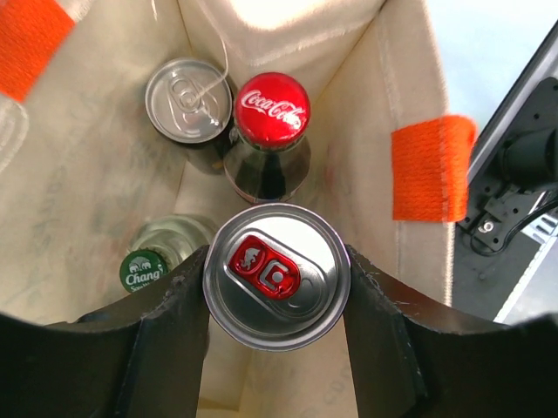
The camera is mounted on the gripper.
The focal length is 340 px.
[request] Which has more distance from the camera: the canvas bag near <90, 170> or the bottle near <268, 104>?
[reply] the canvas bag
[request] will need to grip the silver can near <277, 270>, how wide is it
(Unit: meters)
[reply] 0.051m
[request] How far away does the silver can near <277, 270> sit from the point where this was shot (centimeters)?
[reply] 11.7cm
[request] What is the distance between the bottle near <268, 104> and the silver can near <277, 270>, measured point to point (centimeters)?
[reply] 5.8cm
